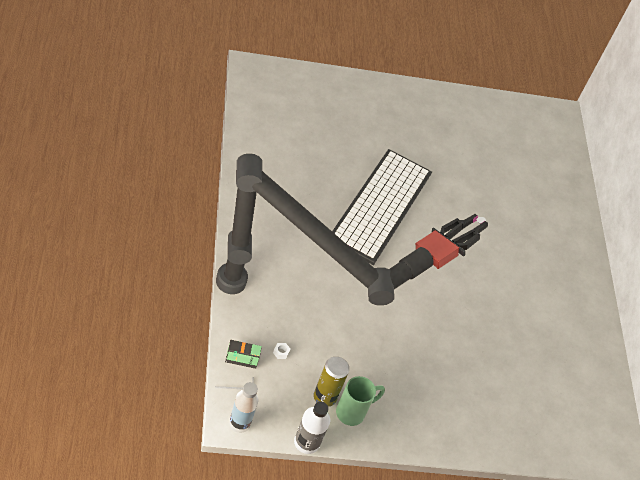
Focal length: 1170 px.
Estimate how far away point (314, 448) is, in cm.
247.7
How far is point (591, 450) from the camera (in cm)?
264.2
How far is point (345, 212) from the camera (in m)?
2.90
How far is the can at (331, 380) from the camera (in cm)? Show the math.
Physical size ≈ 5.1 cm
Edge pixels: (320, 376), (342, 385)
Apparent size = √((342 − 320)² + (385 − 376)²) = 24 px
Distance = focal length × physical size / apparent size = 1170 × 5.1 / 24 = 248.6 cm
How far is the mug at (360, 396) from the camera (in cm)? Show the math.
Physical size ≈ 10.8 cm
Edge pixels: (347, 424), (369, 380)
Apparent size = √((369 − 347)² + (424 − 380)²) = 49 px
Distance = focal length × physical size / apparent size = 1170 × 10.8 / 49 = 257.9 cm
